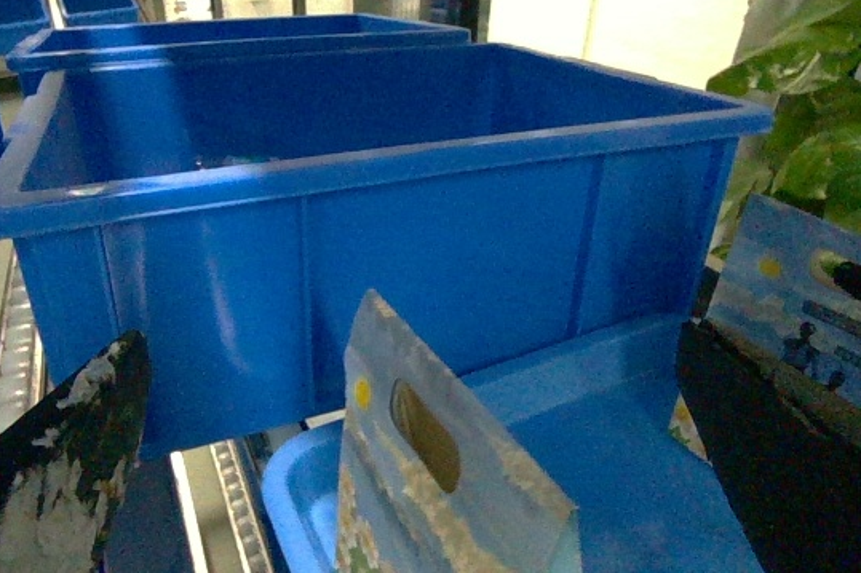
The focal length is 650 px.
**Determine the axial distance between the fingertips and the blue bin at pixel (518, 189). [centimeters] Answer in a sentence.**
The fingertips would draw even with the blue bin at pixel (518, 189) after a forward move of 25.2 centimeters.

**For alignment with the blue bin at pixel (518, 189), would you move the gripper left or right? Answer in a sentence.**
With respect to the fingers, the blue bin at pixel (518, 189) is located on the right.

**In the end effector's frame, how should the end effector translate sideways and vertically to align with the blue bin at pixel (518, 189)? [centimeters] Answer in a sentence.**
To center the blue bin at pixel (518, 189) on the tool axis, the gripper moves 8.2 centimeters right and 11.5 centimeters down.

